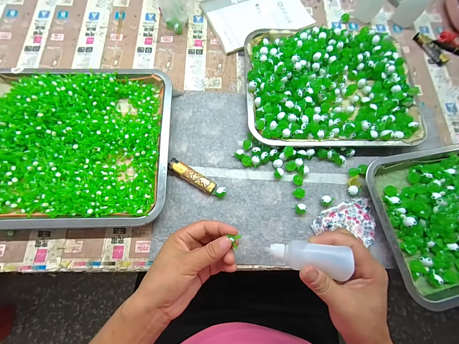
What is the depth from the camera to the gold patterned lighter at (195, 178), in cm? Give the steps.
Edge pixels: (169, 162), (214, 190)
Real size across the view ≈ 8.1 cm
Size in the image = √((214 − 169)² + (190 − 162)²) = 53 px
Focal length ≈ 220 px
Distance = focal length × real size ÷ size in the image = 220 × 8.1 ÷ 53 = 33.6 cm
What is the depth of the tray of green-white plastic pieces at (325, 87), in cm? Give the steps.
Edge pixels: (245, 91), (418, 90)
Real size across the view ≈ 30.2 cm
Size in the image = √((418 − 245)² + (91 − 90)²) = 173 px
Distance = focal length × real size ÷ size in the image = 220 × 30.2 ÷ 173 = 38.4 cm
